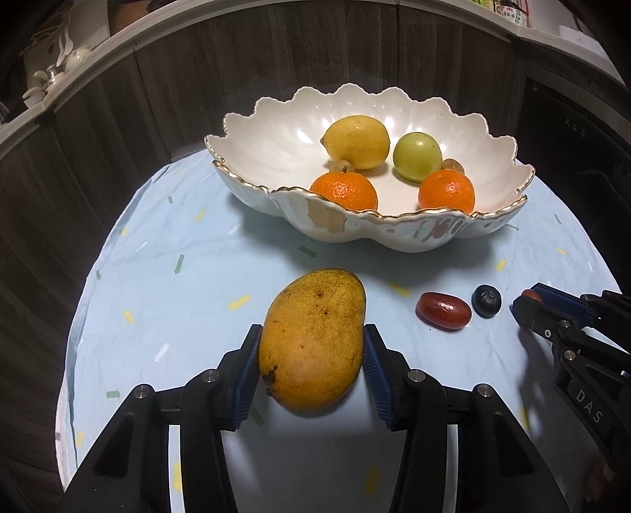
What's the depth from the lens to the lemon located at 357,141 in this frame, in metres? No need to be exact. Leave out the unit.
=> 0.19
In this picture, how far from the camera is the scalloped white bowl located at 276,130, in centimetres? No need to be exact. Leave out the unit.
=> 24
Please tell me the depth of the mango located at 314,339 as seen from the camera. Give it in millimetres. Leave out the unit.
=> 94
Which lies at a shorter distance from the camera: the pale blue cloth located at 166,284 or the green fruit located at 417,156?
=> pale blue cloth
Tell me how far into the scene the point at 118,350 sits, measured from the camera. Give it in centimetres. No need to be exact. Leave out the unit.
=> 12
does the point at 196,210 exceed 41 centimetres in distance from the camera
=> No
